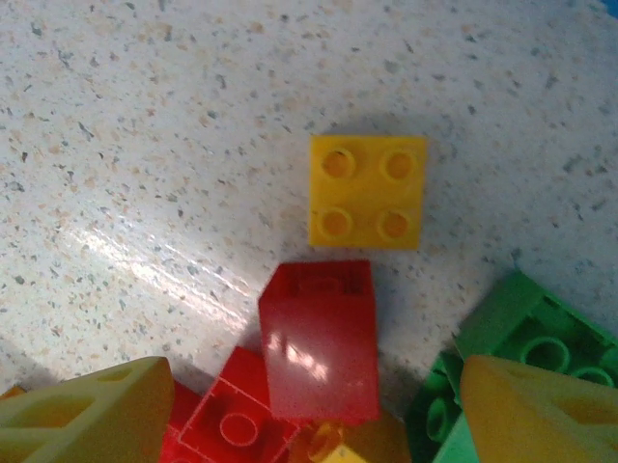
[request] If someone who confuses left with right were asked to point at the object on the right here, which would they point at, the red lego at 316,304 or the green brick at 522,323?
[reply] The red lego.
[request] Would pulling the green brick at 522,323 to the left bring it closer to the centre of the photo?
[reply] Yes.
